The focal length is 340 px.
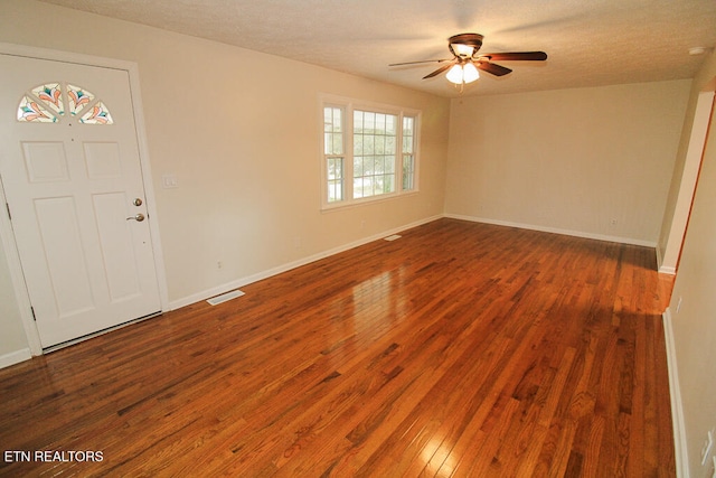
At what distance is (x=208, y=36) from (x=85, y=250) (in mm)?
2181

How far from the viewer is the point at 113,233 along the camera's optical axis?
292 cm

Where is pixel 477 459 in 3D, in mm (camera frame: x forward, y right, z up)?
(1757, 620, -1147)

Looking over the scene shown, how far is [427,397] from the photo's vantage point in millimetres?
2184

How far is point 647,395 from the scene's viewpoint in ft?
7.24

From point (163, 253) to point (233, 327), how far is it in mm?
1007

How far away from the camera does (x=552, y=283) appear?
405 centimetres

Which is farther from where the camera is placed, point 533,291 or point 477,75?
point 533,291

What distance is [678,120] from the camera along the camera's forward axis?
504 cm

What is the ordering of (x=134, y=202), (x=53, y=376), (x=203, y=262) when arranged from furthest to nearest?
(x=203, y=262)
(x=134, y=202)
(x=53, y=376)

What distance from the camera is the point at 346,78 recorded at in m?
4.70

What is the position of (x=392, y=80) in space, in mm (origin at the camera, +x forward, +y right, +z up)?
(5109, 517, 2405)

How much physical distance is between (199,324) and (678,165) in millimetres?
6352

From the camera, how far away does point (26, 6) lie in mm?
2303

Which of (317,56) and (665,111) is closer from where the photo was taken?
(317,56)

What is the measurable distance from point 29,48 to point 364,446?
3.40 m

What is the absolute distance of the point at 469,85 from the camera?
18.6 feet

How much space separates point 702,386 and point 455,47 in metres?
2.89

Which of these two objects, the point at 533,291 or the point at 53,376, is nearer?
the point at 53,376

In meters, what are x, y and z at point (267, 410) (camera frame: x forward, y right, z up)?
(2.09, -0.56, -1.06)

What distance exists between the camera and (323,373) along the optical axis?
7.97ft

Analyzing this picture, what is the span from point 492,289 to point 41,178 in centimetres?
425

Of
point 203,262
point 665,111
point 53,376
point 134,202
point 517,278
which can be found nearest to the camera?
point 53,376
